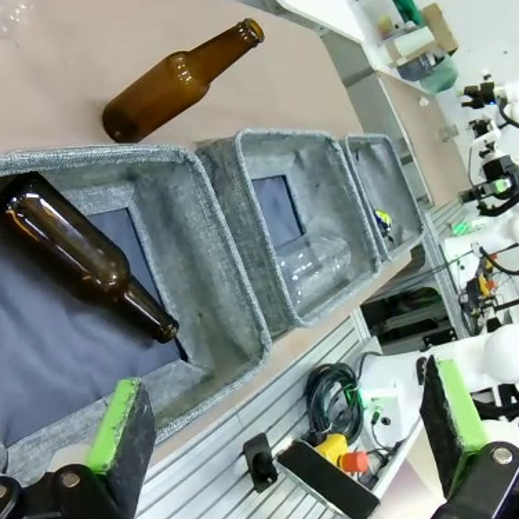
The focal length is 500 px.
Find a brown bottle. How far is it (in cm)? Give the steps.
Pixel: (175, 83)
Endpoints: (167, 56), (198, 101)
Size in the image = sqrt((198 - 167)^2 + (101 - 56)^2) = 55 px
True size ≈ 5.1 cm
Depth = focal length * true size / size in the image = 500 * 5.1 / 55 = 46.4 cm
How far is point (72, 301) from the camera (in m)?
0.42
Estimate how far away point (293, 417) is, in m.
0.82
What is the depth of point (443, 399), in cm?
11.7
